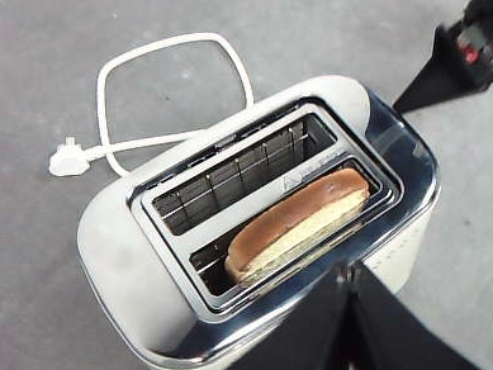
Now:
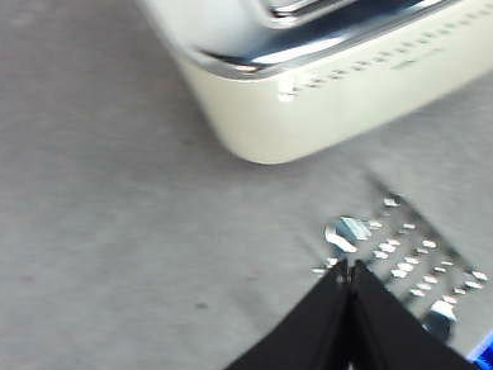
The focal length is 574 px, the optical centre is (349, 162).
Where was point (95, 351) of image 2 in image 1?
out of view
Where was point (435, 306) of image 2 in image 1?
out of view
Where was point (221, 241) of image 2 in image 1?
out of view
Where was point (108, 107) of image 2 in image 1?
out of view
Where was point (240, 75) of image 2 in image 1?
[192, 365]
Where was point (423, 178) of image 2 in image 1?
out of view
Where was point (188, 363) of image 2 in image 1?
out of view
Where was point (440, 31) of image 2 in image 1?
hidden
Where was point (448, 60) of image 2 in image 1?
hidden
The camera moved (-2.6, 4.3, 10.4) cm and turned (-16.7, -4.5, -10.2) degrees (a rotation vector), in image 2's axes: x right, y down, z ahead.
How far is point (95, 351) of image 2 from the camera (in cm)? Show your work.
Same point in image 1: out of view, so can't triangulate
Depth ≈ 39.6 cm
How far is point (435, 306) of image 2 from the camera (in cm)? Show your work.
Same point in image 1: out of view, so can't triangulate
Depth ≈ 41.7 cm
